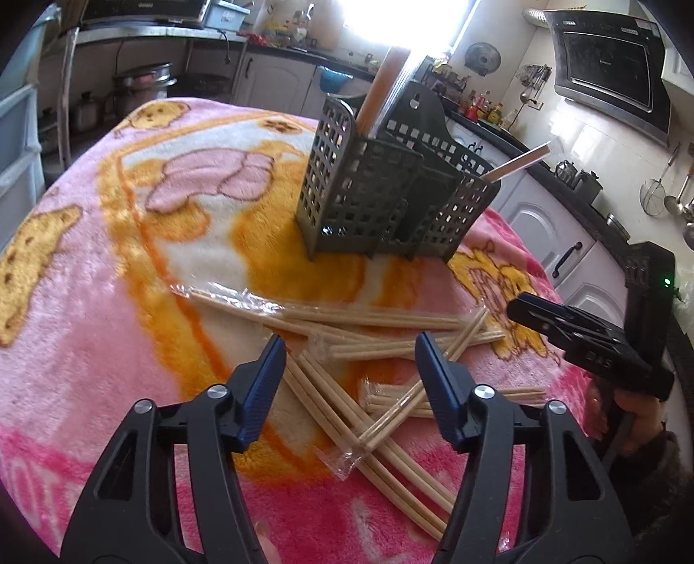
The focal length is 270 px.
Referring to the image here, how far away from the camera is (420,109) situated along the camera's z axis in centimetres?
22.1

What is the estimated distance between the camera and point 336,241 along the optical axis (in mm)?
226

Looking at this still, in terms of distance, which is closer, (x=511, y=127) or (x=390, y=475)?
(x=390, y=475)

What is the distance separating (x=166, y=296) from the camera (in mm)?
148

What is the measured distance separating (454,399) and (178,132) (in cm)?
47.0

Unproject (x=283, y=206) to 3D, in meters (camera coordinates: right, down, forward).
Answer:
(-0.064, -0.072, 0.261)

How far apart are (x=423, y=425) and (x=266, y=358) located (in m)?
0.12

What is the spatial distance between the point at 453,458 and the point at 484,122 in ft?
4.86

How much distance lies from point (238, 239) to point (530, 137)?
1929 mm

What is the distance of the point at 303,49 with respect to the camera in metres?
1.34

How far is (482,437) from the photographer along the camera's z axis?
55mm

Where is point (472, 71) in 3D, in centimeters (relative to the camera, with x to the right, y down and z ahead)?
(97.3, -158.8, 144.4)

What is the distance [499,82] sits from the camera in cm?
145.2

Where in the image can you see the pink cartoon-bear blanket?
(108, 268)

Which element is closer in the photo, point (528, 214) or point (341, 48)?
point (528, 214)

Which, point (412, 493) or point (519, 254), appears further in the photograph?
point (519, 254)

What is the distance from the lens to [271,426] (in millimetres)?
122

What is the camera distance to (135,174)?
21.6 cm
